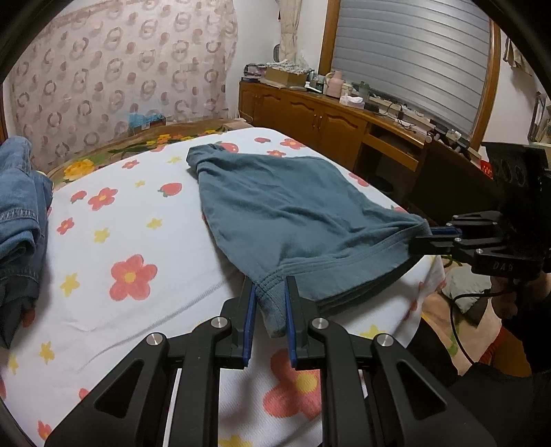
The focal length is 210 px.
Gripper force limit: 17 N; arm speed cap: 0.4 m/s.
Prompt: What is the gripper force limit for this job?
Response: 17 N

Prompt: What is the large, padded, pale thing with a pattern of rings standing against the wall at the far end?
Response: It is the headboard of the bed.

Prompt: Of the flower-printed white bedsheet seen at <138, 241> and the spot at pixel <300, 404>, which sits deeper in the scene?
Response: I'd go with the flower-printed white bedsheet seen at <138, 241>.

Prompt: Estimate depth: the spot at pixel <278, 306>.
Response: It's about 11.1 cm away.

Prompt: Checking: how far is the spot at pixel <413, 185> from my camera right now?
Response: Approximately 73.8 cm.

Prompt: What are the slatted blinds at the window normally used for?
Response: They are used to control how much light comes in and to give privacy.

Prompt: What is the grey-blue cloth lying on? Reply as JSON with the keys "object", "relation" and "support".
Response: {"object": "grey-blue cloth", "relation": "on", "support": "bed"}

